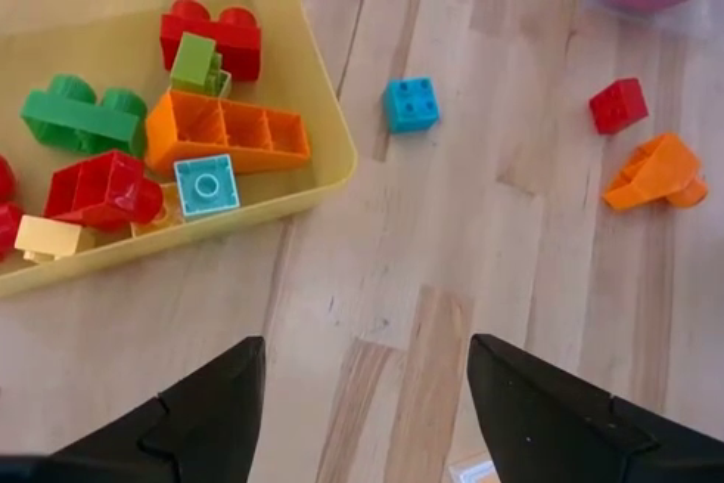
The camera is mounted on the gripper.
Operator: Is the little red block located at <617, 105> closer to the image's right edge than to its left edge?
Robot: yes
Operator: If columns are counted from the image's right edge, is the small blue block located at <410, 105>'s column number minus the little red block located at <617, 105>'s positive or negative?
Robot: positive
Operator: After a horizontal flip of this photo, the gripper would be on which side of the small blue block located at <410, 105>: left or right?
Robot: right
